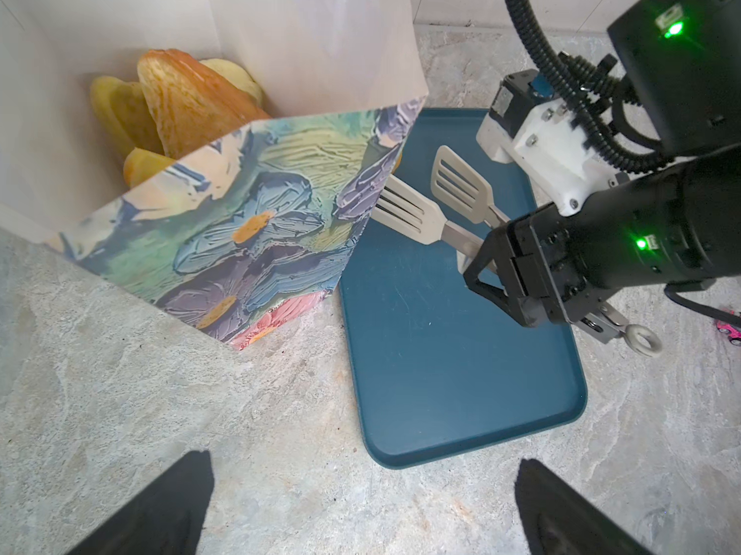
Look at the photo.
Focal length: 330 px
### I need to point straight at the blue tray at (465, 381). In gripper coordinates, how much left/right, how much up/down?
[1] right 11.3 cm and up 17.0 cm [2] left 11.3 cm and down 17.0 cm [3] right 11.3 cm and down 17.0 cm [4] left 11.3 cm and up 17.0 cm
[3]

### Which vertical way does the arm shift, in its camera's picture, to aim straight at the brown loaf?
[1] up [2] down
[1]

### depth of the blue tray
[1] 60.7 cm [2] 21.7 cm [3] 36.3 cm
[3]

